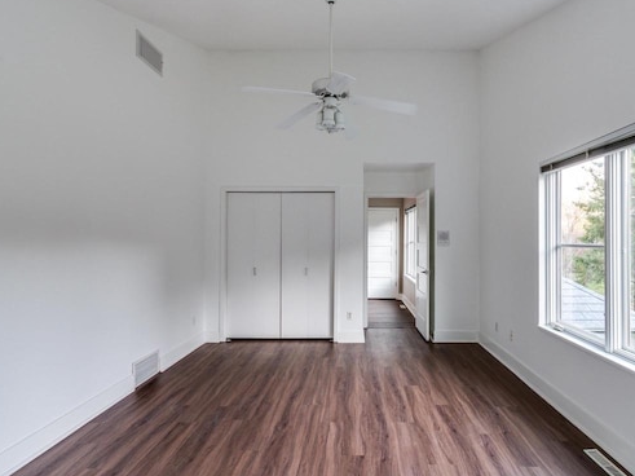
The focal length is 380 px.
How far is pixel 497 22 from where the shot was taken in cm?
373

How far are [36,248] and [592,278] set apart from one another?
3927 mm

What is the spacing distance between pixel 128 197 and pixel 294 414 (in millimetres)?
2350

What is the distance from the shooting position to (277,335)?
5106mm

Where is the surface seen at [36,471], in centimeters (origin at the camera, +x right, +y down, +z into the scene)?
(-166, 139, 247)

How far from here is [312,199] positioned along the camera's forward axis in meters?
5.01

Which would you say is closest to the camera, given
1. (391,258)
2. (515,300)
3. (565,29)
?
(565,29)

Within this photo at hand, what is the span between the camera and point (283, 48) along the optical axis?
478 centimetres

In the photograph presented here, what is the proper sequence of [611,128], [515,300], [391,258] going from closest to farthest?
[611,128]
[515,300]
[391,258]

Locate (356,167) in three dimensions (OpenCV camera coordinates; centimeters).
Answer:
(52, -91, 488)

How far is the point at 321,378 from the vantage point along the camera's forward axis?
3.75 m

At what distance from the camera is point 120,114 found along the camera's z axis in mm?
3479

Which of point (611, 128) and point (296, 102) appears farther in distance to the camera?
point (296, 102)

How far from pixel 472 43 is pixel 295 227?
10.2ft

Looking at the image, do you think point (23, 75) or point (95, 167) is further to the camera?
point (95, 167)

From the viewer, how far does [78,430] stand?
2939 mm

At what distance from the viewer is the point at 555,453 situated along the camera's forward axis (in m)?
2.31

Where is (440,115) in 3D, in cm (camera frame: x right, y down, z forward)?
(159, -157, 474)

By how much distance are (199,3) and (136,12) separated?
563 mm

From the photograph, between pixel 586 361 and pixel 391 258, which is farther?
pixel 391 258

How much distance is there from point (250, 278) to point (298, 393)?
202cm

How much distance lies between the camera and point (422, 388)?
11.2ft

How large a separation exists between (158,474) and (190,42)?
171 inches
